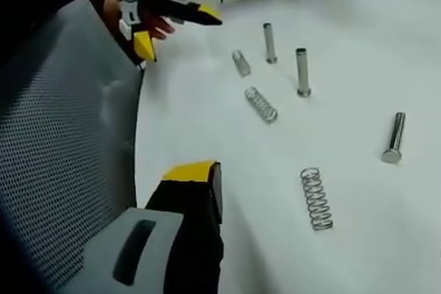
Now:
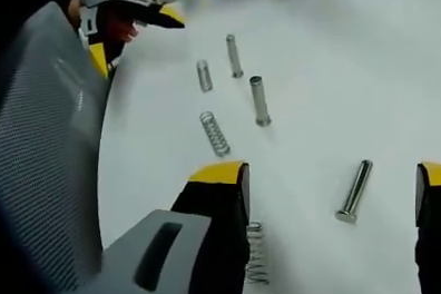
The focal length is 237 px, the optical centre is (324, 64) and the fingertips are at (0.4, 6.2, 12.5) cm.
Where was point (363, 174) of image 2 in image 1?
[398, 123]
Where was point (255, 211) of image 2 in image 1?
[310, 160]
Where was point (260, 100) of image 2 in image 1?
[303, 71]
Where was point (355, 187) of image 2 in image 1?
[394, 133]
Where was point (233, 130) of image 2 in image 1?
[278, 101]
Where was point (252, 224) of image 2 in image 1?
[311, 170]
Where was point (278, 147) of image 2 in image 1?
[322, 110]
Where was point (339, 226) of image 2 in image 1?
[384, 167]
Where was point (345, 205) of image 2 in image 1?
[390, 145]
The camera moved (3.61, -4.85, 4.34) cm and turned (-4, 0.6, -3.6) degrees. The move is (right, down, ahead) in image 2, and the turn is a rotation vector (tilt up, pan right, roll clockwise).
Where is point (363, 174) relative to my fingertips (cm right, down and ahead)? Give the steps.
In image 1: (398, 123)
Lens distortion: too large to triangulate
Depth by eye ~ 19.0 cm
Right of the camera ~ 3.4 cm
Down from the camera ~ 9.7 cm
Offset = (right, down, depth) - fingertips = (3.4, 9.7, 19.0) - (0.4, 6.2, 12.5) = (3.0, 3.5, 6.5) cm
Between the fingers? no
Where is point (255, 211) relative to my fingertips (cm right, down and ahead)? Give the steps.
In image 1: (310, 160)
Lens distortion: too large to triangulate
Depth by eye ~ 16.2 cm
Right of the camera ~ -5.7 cm
Down from the camera ~ 12.1 cm
Offset = (right, down, depth) - fingertips = (-5.7, 12.1, 16.2) - (0.4, 6.2, 12.5) = (-6.1, 5.9, 3.7) cm
Between the fingers? no
